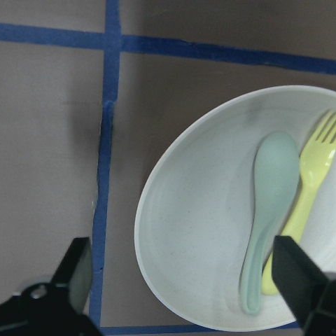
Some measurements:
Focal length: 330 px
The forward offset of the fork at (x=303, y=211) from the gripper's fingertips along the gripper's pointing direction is 0.09 m.
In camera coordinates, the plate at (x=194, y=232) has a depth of 0.25 m.
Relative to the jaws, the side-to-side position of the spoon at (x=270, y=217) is 0.07 m right.
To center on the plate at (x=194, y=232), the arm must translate right.
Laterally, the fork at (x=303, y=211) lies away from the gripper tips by 0.10 m right.
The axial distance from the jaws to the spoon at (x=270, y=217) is 0.08 m.
